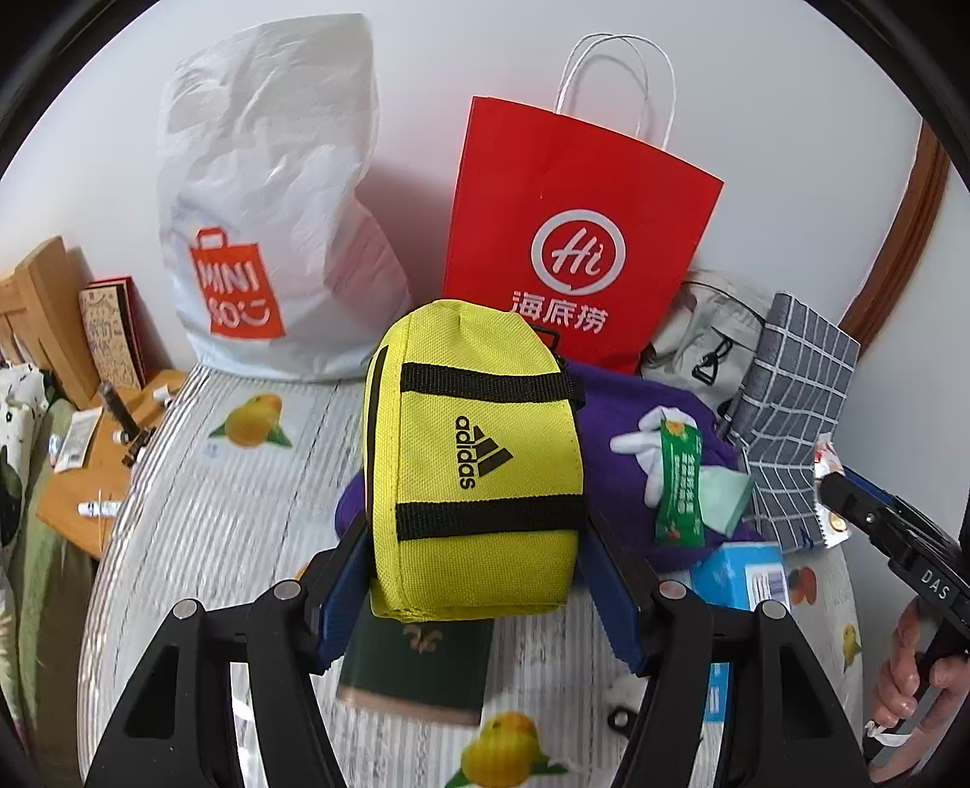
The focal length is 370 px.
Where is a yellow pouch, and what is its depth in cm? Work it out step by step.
Location: (473, 466)
Edge pixels: (364, 464), (580, 453)
Span in the image = √((580 - 364)² + (464 - 453)²) = 216 px
Actual span ≈ 6.8 cm
Depth = focal length × actual span / span in the image = 370 × 6.8 / 216 = 11.6 cm
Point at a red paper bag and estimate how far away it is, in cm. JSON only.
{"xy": [577, 225], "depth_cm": 27.5}
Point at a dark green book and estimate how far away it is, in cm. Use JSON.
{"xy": [425, 671], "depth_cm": 16.3}
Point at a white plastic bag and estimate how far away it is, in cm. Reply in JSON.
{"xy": [288, 280], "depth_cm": 22.6}
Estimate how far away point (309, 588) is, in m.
0.075
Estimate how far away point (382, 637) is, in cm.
17.1
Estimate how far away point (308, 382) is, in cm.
34.3
